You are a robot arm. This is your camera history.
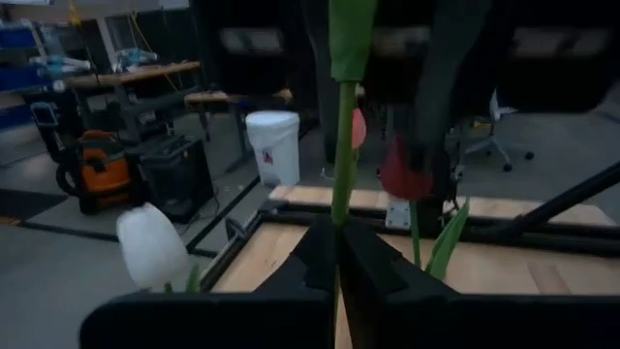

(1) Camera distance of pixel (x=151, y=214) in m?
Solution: 0.18 m.
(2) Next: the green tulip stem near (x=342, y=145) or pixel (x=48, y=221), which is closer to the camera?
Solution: The green tulip stem near (x=342, y=145).
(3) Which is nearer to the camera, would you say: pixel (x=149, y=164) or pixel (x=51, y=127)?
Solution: Pixel (x=149, y=164).
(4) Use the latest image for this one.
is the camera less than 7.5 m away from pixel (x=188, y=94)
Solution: Yes.
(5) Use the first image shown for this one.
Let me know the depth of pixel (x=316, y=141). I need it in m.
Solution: 3.68 m.
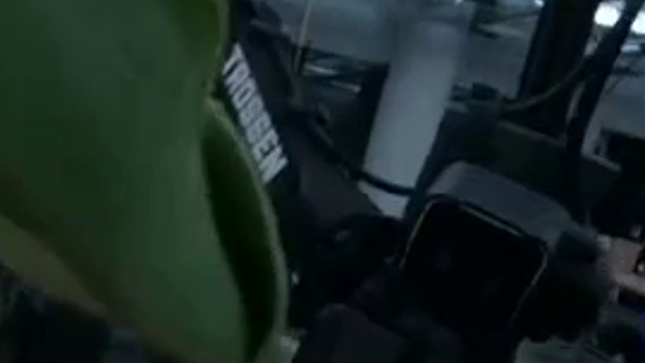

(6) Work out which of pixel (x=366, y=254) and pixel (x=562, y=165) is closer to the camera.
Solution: Pixel (x=562, y=165).
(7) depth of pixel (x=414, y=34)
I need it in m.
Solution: 5.41 m.
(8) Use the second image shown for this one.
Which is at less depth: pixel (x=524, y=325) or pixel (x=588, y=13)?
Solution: Pixel (x=524, y=325).
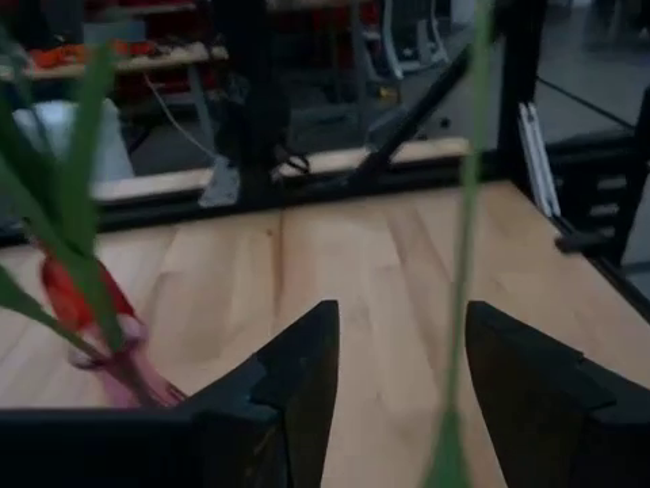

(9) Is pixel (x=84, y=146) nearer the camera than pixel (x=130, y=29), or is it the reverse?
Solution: Pixel (x=84, y=146).
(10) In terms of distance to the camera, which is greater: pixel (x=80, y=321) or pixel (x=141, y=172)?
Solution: Pixel (x=141, y=172).
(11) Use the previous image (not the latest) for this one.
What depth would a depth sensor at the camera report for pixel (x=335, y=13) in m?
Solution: 5.35 m.
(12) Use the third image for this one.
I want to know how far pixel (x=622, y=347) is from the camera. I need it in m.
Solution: 0.34 m.
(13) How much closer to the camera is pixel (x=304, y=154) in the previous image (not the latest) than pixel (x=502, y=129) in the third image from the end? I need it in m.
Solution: 3.21 m.
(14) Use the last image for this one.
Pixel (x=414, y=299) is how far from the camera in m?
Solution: 0.43 m.
